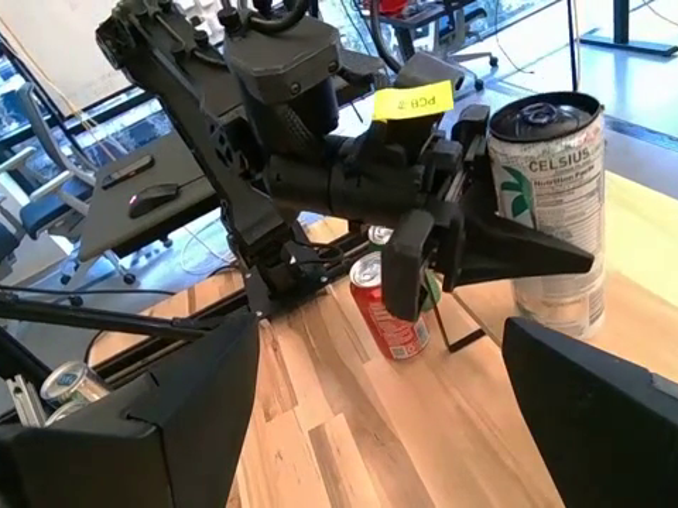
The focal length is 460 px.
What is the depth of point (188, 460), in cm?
6.8
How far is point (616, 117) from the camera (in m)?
2.317
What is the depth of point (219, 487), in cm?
8.1
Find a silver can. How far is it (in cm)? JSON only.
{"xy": [548, 199], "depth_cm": 24.1}
